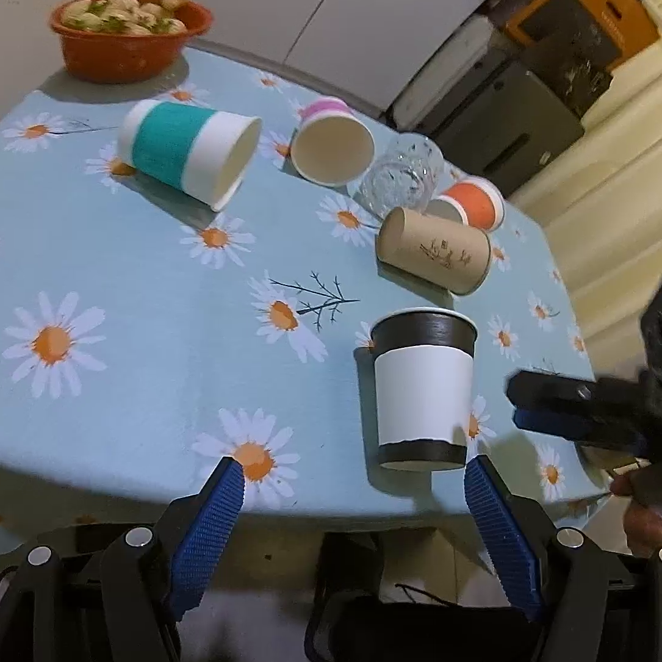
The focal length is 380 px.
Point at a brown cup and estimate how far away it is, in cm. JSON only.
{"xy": [434, 249], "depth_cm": 30.0}
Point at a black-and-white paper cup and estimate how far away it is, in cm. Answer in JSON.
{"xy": [424, 390], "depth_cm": 21.7}
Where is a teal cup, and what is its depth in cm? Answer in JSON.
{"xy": [191, 151], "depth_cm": 19.6}
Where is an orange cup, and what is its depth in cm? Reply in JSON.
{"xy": [471, 202], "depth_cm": 36.5}
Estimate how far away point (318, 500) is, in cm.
21.1
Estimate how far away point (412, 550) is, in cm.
70.6
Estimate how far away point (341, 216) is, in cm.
32.7
